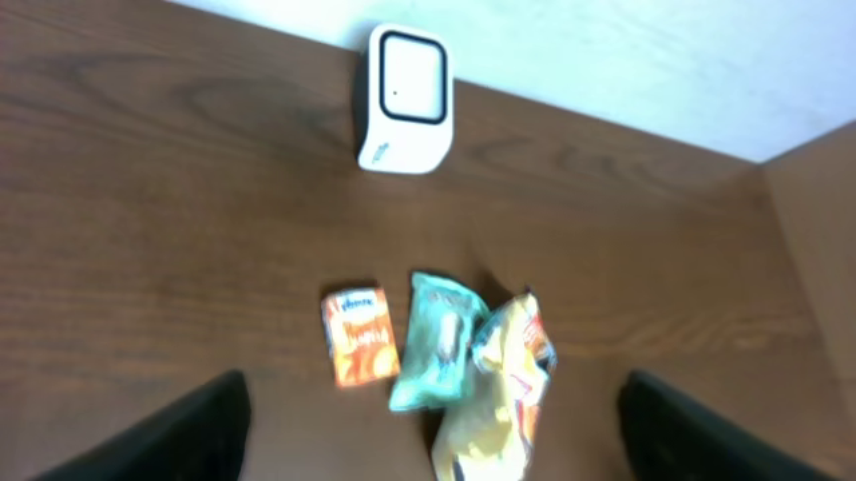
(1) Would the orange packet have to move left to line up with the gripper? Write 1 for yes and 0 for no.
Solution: 0
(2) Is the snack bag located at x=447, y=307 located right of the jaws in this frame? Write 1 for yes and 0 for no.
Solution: 1
